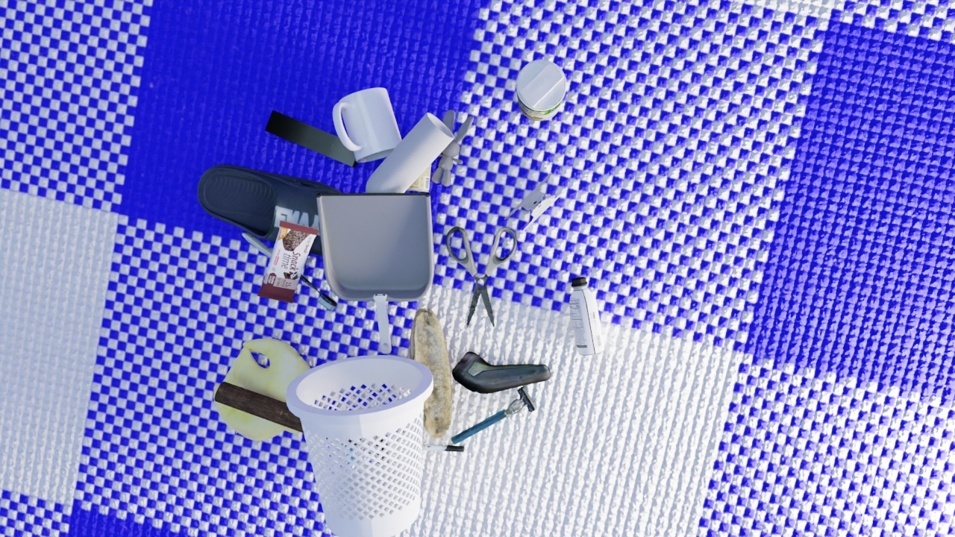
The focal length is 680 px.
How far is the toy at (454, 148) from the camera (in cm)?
103.0
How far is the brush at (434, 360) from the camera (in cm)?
101.6
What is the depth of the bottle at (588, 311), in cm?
103.0
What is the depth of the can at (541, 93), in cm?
96.8
